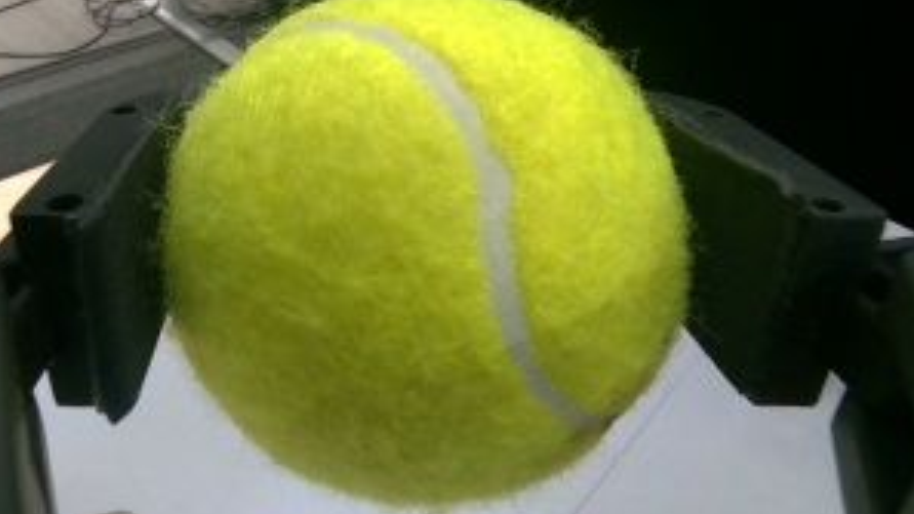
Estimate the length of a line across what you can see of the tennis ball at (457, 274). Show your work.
Actual size: about 6.5 cm
Edge pixels: (242, 59), (608, 425)
Apparent size = sqrt((608 - 242)^2 + (425 - 59)^2) = 518 px
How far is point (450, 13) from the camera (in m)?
0.083
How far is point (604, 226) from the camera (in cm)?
7.6
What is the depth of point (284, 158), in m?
0.076
